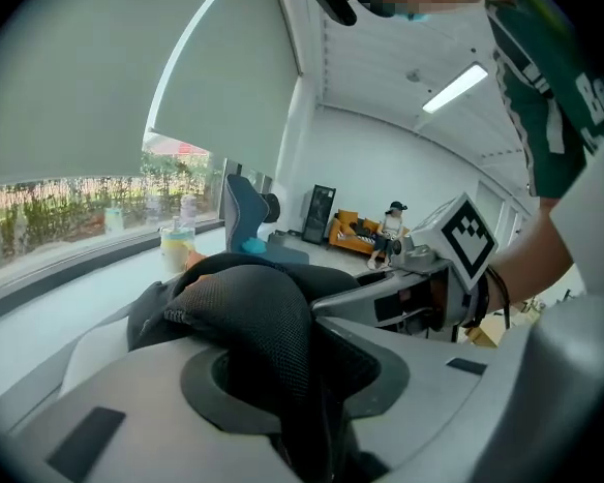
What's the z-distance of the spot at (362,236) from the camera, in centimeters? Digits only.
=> 280.0
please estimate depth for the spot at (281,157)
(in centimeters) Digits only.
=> 207.4
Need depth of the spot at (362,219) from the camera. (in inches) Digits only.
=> 127.3
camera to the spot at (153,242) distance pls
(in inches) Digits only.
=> 25.0
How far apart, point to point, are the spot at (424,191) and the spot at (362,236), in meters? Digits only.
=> 2.007
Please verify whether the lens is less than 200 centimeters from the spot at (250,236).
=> yes
